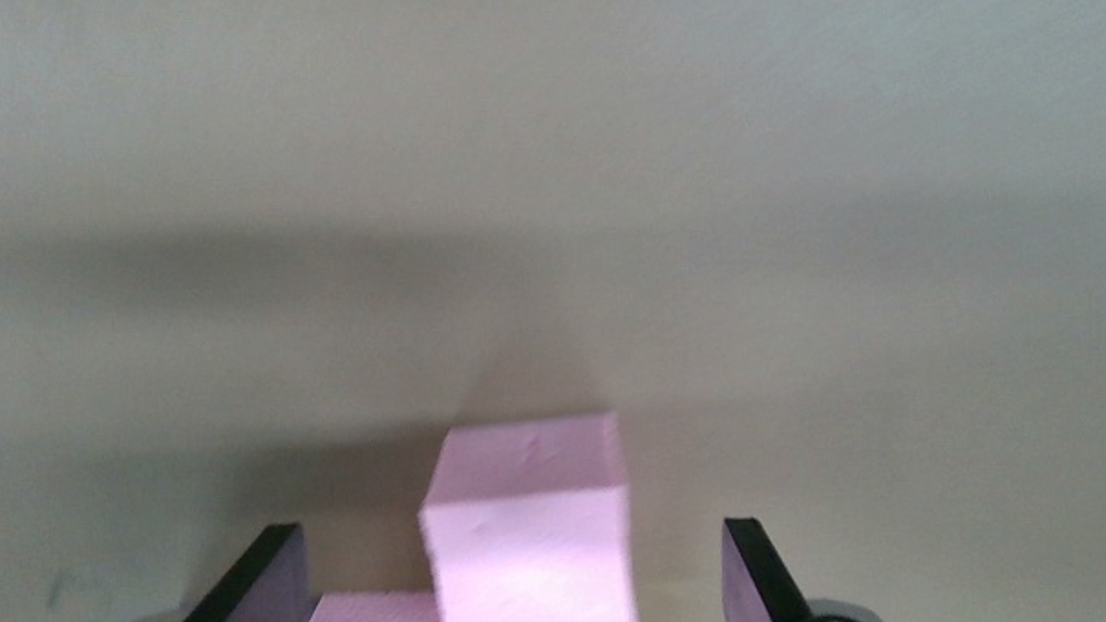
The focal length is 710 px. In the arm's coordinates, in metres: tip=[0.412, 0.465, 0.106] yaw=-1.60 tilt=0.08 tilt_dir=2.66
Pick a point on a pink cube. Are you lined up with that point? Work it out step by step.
Pink cube: at (531, 538)
Going straight down, the gripper lands at: (540, 379)
Gap right in the picture ≈ 0.000 m
Gap up in the picture ≈ -0.029 m
Picture right, in the arm's axes = (cos(yaw), sin(yaw)) = (cos(-1.60), sin(-1.60)) = (-0.029, -1.000)
Picture up, in the arm's axes = (-sin(yaw), cos(yaw)) = (1.000, -0.029)
Move = gap right * picture right + gap up * picture up = 0.000 * (-0.029, -1.000) + (-0.029) * (1.000, -0.029) = (-0.029, 0.001) m
Goal = tip + move = (0.412, 0.465) + (-0.029, 0.001) = (0.383, 0.466) m
Distance to move = sqrt((-0.029)^2 + 0.001^2) = 0.029 m
Lined up (within 0.02 m)? 0.029 >= 0.02, so no
